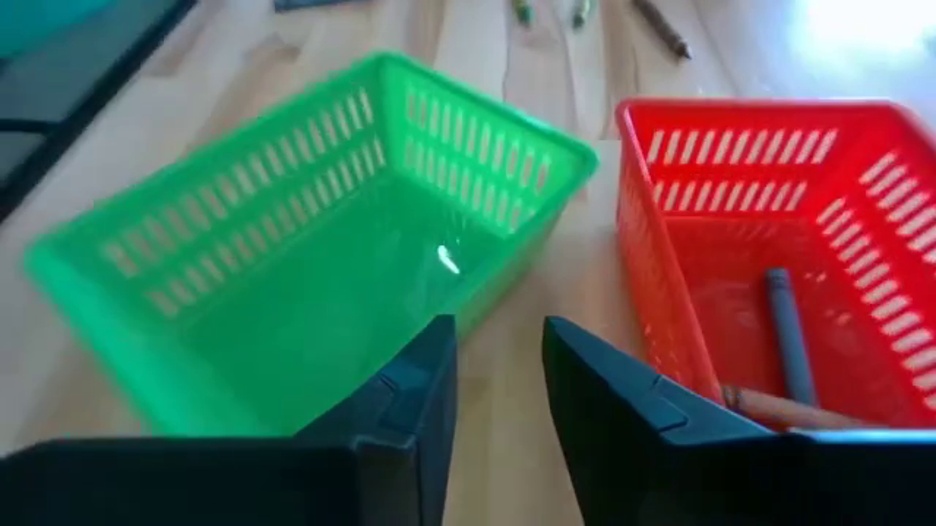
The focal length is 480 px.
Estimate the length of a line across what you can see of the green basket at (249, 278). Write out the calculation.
Real size ≈ 15.3 cm
Opposite edges: (110, 369), (530, 118)
Apparent size = √((530 - 110)² + (369 - 118)²) = 489 px
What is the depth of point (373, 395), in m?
0.068
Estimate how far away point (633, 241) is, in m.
0.185
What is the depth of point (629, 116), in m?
0.178
